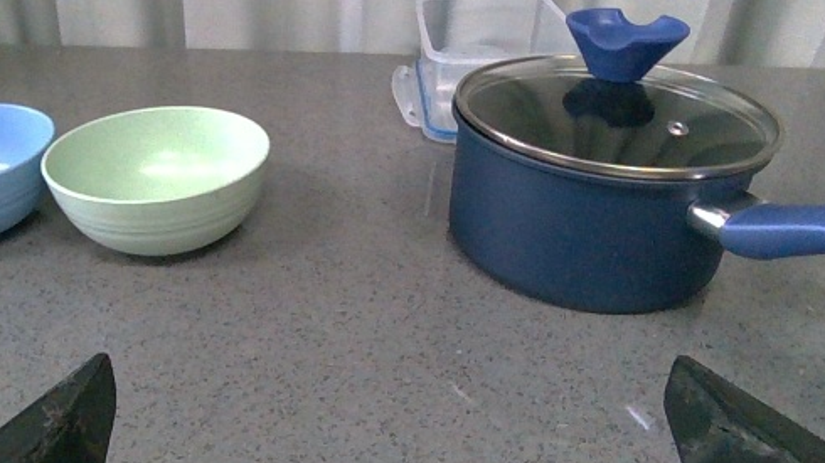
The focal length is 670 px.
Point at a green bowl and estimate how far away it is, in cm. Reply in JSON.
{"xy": [155, 180], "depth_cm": 45.9}
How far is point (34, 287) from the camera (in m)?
0.379
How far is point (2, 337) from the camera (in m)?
0.342
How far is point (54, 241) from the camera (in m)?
0.419
